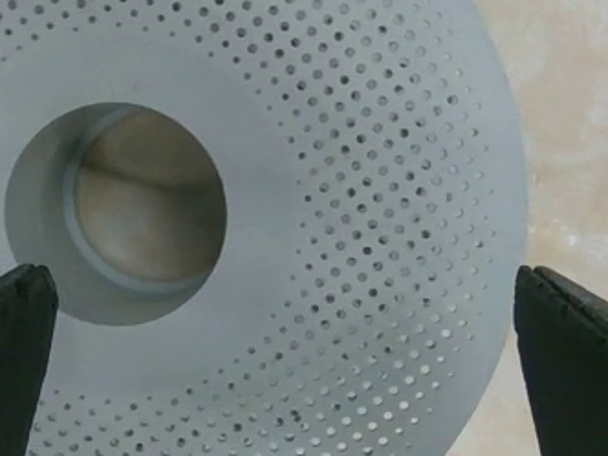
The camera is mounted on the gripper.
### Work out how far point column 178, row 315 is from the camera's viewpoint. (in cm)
Around 19.5 cm.

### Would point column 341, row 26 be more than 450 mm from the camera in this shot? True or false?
False.

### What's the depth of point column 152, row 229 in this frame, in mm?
Around 258 mm.

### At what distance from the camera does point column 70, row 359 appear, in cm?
Around 19.7 cm.

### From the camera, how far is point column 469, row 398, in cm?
Around 19.7 cm.

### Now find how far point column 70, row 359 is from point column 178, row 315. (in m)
Around 0.029 m.

